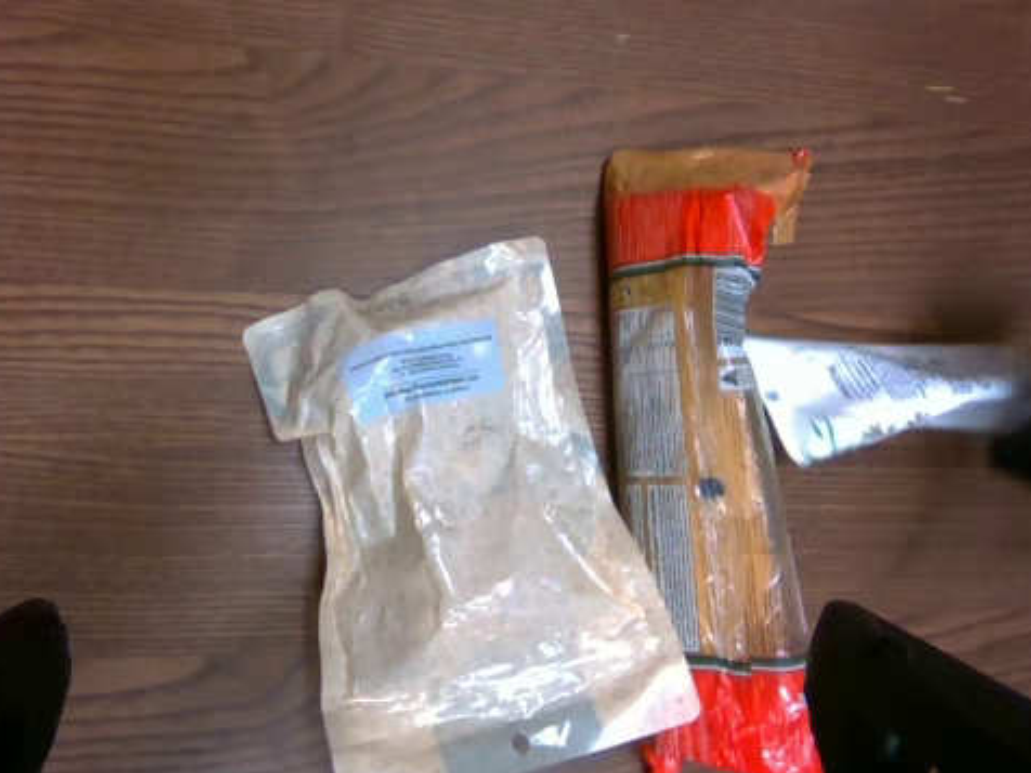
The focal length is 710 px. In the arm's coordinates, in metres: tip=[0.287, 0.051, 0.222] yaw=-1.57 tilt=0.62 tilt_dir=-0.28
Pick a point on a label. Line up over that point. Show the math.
Label: pixel (434, 364)
Spot straight below the gripper: (325, 536)
Offset right in the picture ≈ 0.044 m
Offset up in the picture ≈ 0.075 m
Picture right, in the arm's axes = (cos(yaw), sin(yaw)) = (cos(-1.57), sin(-1.57)) = (0.001, -1.000)
Picture up, in the arm's axes = (-sin(yaw), cos(yaw)) = (1.000, 0.001)
Move = offset right * picture right + offset up * picture up = 0.044 * (0.001, -1.000) + 0.075 * (1.000, 0.001) = (0.075, -0.044) m
New position = tip + move = (0.287, 0.051) + (0.075, -0.044) = (0.362, 0.007) m
Distance to move = sqrt(0.075^2 + (-0.044)^2) = 0.087 m
Already lined up (within 0.02 m)? 0.087 >= 0.02, so no
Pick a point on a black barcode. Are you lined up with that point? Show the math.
Black barcode: pixel (733, 278)
Spot straight below the gripper: (325, 536)
Offset right in the picture ≈ 0.172 m
Offset up in the picture ≈ 0.115 m
Picture right, in the arm's axes = (cos(yaw), sin(yaw)) = (cos(-1.57), sin(-1.57)) = (0.001, -1.000)
Picture up, in the arm's axes = (-sin(yaw), cos(yaw)) = (1.000, 0.001)
Move = offset right * picture right + offset up * picture up = 0.172 * (0.001, -1.000) + 0.115 * (1.000, 0.001) = (0.115, -0.172) m
New position = tip + move = (0.287, 0.051) + (0.115, -0.172) = (0.402, -0.121) m
Distance to move = sqrt(0.115^2 + (-0.172)^2) = 0.207 m
Lined up (within 0.02 m)? 0.207 >= 0.02, so no
